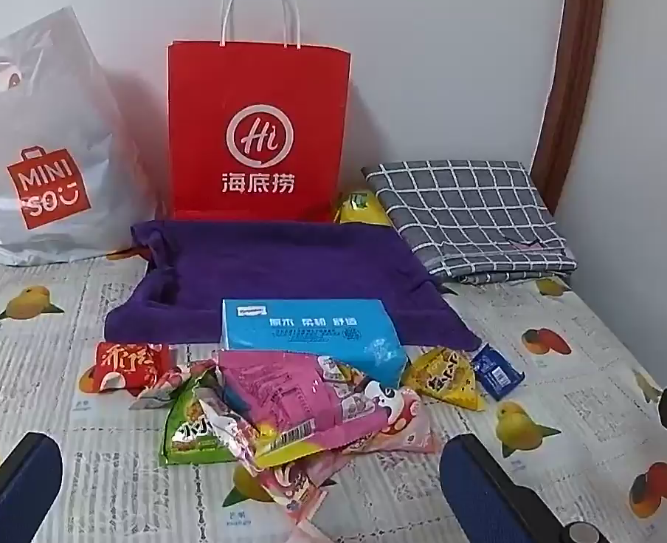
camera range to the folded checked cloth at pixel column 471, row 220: 70.5 cm
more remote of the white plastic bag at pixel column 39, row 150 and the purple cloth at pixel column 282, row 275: The purple cloth
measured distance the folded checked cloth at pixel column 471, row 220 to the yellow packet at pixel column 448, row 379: 36.6 cm
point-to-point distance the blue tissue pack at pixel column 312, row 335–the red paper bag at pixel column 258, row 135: 29.1 cm
